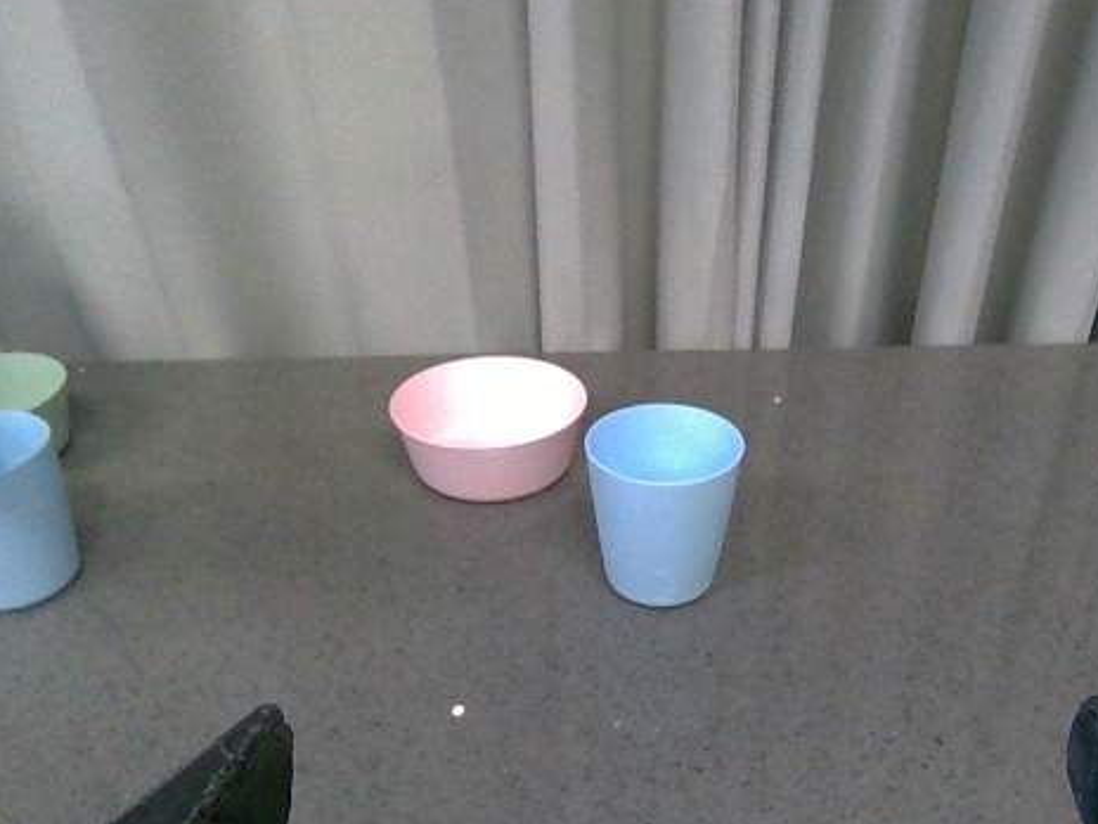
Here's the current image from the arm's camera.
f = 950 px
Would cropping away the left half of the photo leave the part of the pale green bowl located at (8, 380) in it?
no
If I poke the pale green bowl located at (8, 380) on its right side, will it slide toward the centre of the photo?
no
